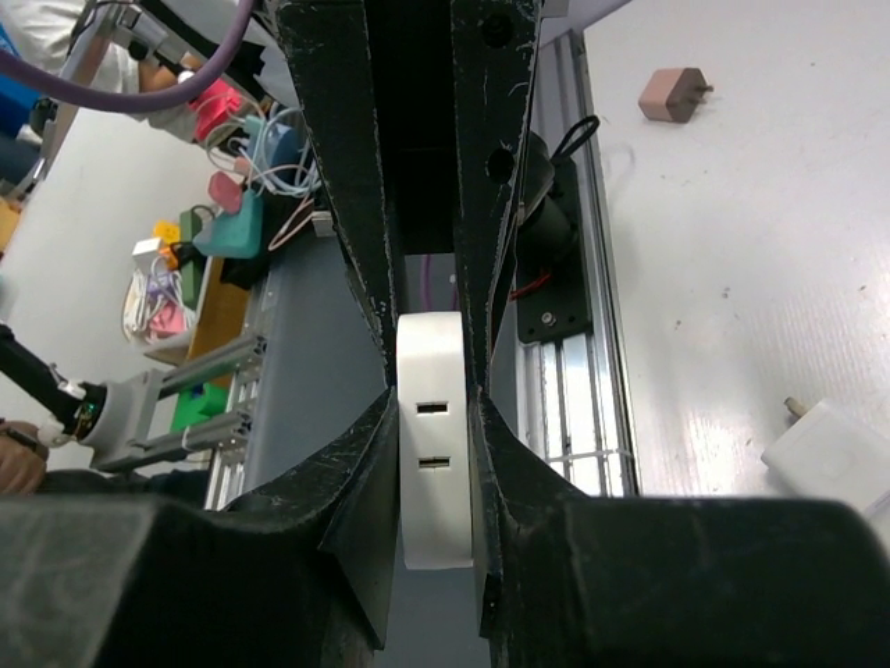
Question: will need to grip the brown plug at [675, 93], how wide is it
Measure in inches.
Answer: Around 2.0 inches across.

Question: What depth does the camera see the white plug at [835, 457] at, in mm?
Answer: It's 306 millimetres away.

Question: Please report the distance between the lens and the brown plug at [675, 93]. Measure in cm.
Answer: It's about 48.5 centimetres away.

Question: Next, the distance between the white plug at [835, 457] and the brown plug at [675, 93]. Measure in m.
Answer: Best guess: 0.336 metres.

